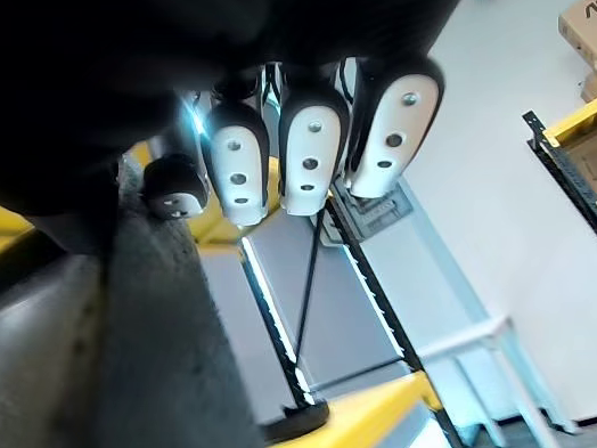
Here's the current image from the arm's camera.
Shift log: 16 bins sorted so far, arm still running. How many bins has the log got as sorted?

16 bins

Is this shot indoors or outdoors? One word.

Indoors

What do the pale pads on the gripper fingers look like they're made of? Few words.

White plastic or rubber

How far are the spot at pixel (212, 439) and the spot at pixel (321, 146) from each other (cm)?

Roughly 8.2 cm.

3.1 cm: is the spot at pixel (147, 376) farther than that from the camera?

Yes.

Can you tell me whether the spot at pixel (276, 444) or the spot at pixel (425, 70) is closer to the camera?

The spot at pixel (425, 70).

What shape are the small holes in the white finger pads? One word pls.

Round

Taking depth into account, what's the distance between the spot at pixel (74, 237) and the spot at pixel (147, 376) (cm)?

Roughly 3.7 cm.

